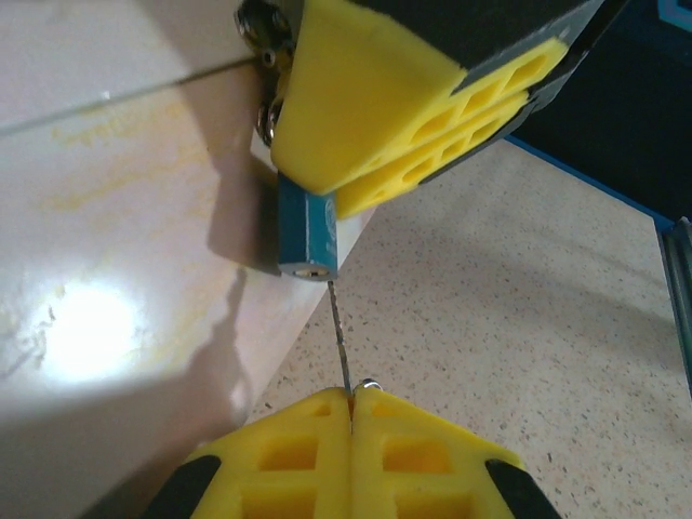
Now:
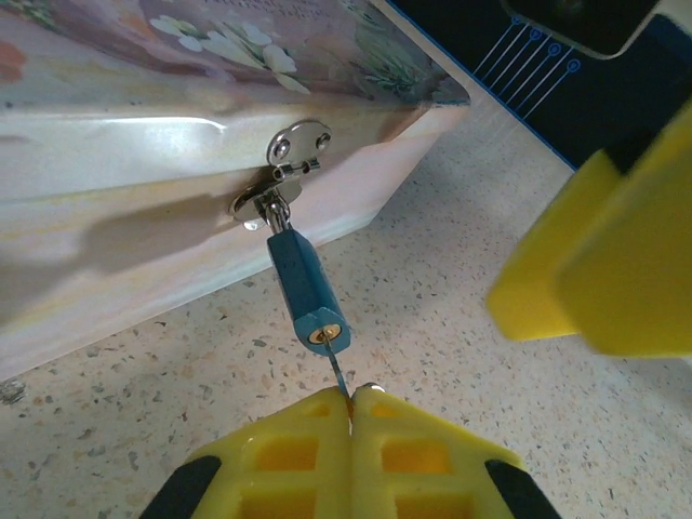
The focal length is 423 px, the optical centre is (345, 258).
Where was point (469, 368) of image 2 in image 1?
[403, 381]
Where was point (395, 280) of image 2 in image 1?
[325, 321]
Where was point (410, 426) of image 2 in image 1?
on the gripper
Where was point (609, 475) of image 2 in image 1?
[548, 441]
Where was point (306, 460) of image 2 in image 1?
on the gripper
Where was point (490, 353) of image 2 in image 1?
[424, 361]
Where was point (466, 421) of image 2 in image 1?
hidden
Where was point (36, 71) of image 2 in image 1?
out of view
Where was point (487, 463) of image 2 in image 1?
on the gripper
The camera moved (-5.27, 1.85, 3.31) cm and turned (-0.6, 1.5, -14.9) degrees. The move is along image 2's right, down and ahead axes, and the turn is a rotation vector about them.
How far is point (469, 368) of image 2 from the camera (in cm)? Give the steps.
In image 1: (403, 381)
Lens distortion: small
Without the rotation = (403, 381) rotated by (0.6, -1.5, 14.9) degrees = (359, 385)
Parallax in x = 359 - 469 = -110 px
Pixels from centre = 359 - 345 = 14 px
Depth = (focal length × move right - pixels from centre × move ahead) / parallax = (423 × (-5.27) - 14 × 3.31) / (-110) = (-2229.21 - 46.34) / (-110) = -2275.55 / (-110) = 20.7 cm
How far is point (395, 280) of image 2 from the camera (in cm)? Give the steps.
In image 1: (325, 321)
Lens distortion: small
Without the rotation = (325, 321) rotated by (0.6, -1.5, 14.9) degrees = (299, 308)
Parallax in x = 299 - 395 = -96 px
Pixels from centre = 299 - 345 = -46 px
Depth = (focal length × move right - pixels from centre × move ahead) / parallax = (423 × (-5.27) - (-46) × 3.31) / (-96) = (-2229.21 - (-152.26)) / (-96) = -2076.95 / (-96) = 21.6 cm
